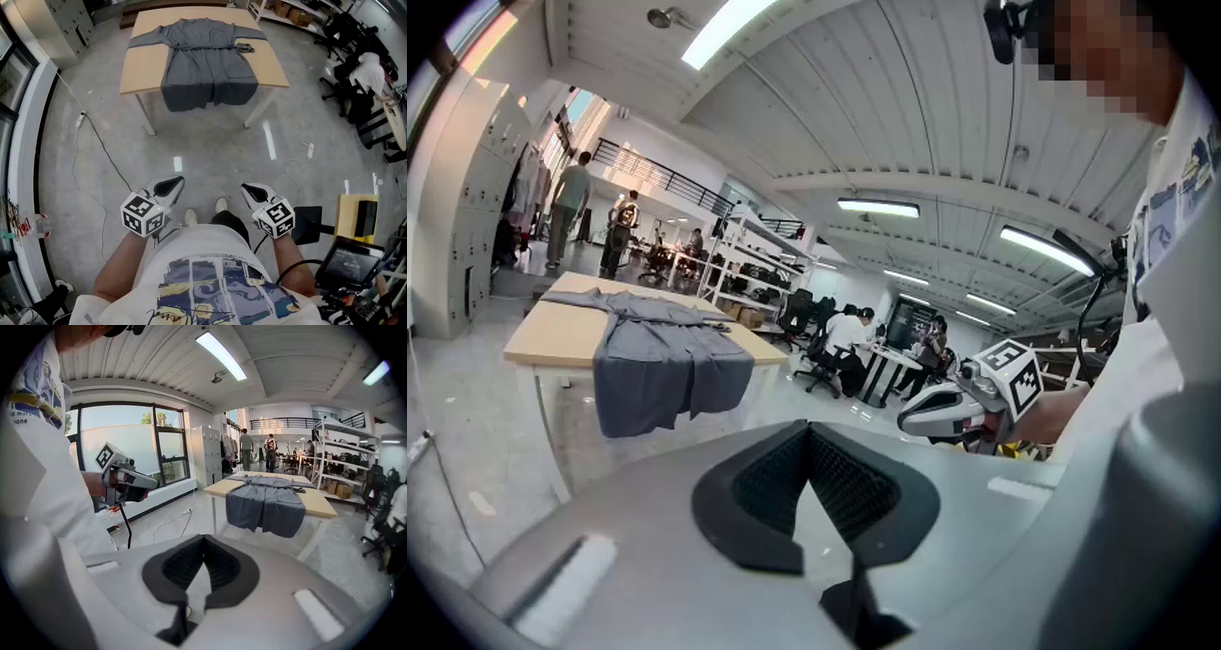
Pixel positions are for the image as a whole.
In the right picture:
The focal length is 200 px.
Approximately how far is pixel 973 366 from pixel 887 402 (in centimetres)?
307.3

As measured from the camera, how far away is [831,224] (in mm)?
4569

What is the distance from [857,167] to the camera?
87.91 inches

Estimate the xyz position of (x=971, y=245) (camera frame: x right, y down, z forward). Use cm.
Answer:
(264.7, -133.3, 280.8)

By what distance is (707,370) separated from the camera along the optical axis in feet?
1.997

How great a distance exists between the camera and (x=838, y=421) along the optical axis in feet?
6.622

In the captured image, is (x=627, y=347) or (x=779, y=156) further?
(x=779, y=156)

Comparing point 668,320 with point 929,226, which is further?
point 929,226

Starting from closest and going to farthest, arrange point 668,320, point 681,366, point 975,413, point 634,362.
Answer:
point 975,413
point 634,362
point 681,366
point 668,320

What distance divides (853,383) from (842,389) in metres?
0.178

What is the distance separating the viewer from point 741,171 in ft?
9.189

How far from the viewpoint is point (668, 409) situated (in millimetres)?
530

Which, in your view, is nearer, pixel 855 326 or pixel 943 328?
pixel 855 326

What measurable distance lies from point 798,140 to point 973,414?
10.137 ft

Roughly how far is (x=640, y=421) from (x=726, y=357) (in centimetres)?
35.3

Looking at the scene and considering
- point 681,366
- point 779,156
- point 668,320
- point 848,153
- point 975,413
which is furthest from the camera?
point 779,156

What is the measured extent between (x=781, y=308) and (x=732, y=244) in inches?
63.64

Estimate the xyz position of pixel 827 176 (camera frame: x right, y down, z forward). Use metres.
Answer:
(0.206, -2.177, 2.588)

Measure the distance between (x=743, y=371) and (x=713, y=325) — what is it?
310 mm

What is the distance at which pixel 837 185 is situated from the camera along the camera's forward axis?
8.457 feet

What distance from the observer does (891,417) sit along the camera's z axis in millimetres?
2546

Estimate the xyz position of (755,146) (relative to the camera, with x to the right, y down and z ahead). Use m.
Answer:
(-0.827, -2.652, 2.337)

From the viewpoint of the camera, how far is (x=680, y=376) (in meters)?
0.536
